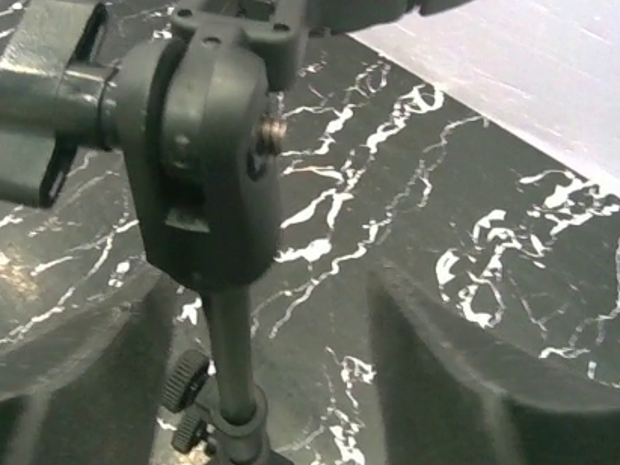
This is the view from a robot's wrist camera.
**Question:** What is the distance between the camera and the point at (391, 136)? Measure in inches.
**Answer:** approx. 18.3 in

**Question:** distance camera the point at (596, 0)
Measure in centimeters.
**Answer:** approx. 37.0 cm

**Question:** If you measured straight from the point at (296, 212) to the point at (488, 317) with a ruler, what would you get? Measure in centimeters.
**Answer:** approx. 14.6 cm

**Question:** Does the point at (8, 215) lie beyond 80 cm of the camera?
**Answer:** no

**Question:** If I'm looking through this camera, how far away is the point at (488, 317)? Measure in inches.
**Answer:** approx. 15.6 in

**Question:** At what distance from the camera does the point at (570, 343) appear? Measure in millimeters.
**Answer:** approx. 391 mm

